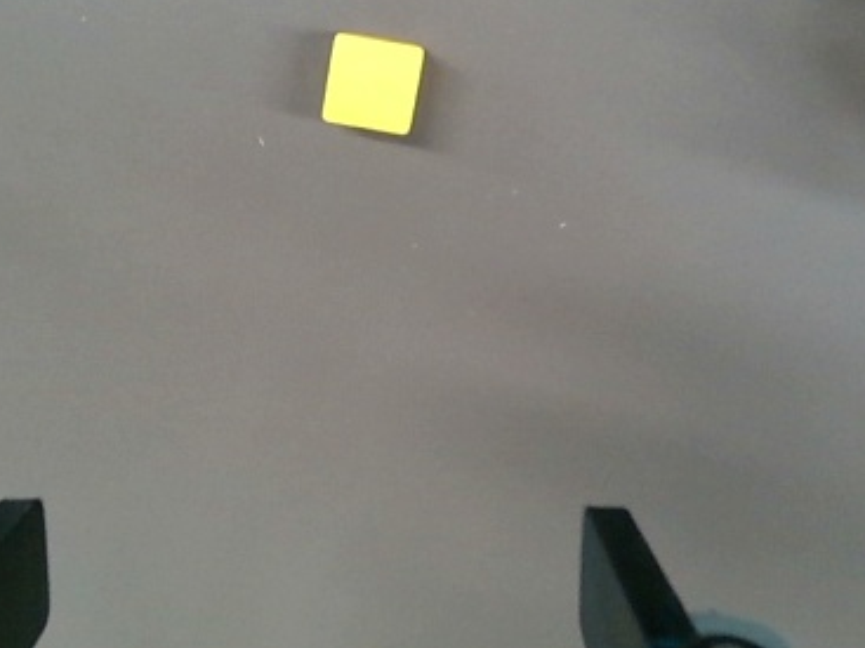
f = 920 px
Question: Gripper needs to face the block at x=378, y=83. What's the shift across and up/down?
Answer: right by 1.2 cm, up by 8.2 cm

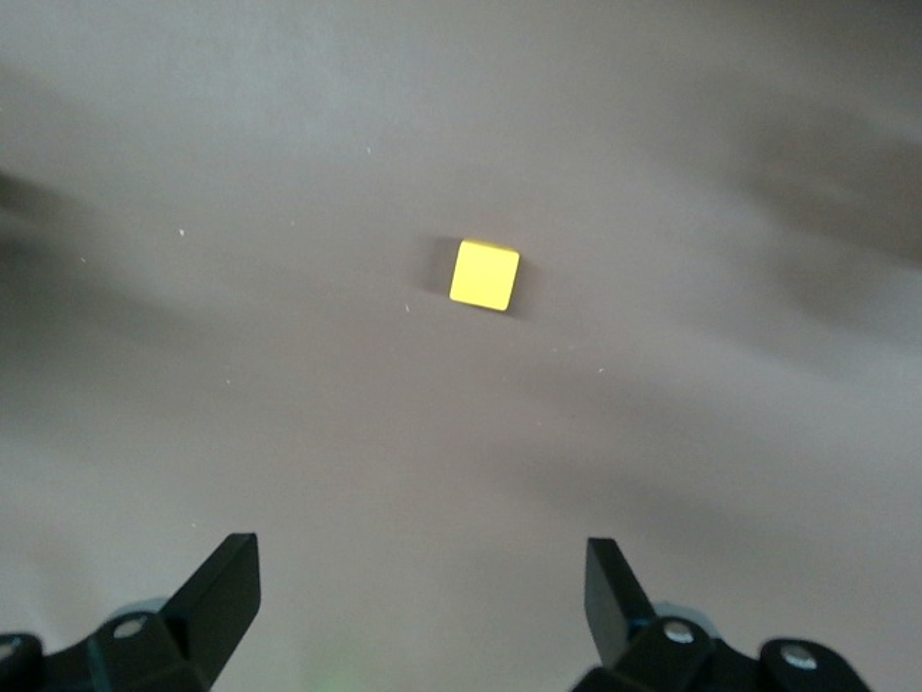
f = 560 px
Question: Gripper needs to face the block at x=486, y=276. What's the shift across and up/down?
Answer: right by 3.2 cm, up by 8.4 cm

